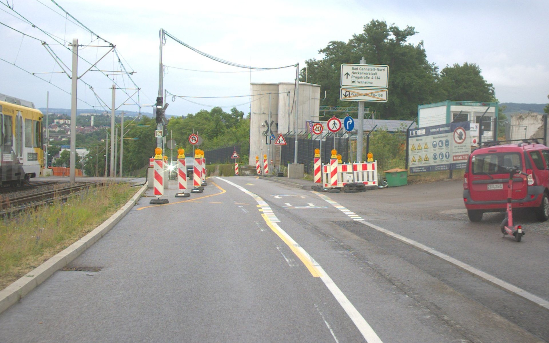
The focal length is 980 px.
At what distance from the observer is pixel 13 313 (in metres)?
9.36

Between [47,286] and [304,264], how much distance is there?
4049 mm

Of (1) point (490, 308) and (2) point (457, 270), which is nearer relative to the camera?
(1) point (490, 308)

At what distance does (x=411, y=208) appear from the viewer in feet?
92.1

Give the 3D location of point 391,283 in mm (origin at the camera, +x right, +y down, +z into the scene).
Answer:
(1450, 1393, 11909)

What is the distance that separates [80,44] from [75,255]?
38.2 meters

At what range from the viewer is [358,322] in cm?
915

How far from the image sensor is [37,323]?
888 centimetres

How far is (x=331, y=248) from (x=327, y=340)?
313 inches

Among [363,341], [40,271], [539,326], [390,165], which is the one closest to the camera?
[363,341]

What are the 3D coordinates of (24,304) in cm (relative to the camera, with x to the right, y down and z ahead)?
(-248, 136, 978)

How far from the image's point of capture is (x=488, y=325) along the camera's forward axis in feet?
29.6

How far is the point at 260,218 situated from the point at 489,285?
12178 millimetres

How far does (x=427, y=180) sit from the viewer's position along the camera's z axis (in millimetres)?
38162

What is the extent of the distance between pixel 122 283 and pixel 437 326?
14.1 ft

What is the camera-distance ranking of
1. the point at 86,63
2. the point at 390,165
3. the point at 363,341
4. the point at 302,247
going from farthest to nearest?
the point at 86,63 → the point at 390,165 → the point at 302,247 → the point at 363,341

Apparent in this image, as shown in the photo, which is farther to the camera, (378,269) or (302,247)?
(302,247)

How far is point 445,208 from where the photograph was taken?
1065 inches

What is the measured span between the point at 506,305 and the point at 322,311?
1.96 metres

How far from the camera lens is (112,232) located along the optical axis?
700 inches

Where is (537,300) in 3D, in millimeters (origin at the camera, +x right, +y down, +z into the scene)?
(2813, 1399, 10404)

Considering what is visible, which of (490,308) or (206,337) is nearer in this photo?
(206,337)

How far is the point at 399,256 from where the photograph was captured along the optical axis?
15107 mm
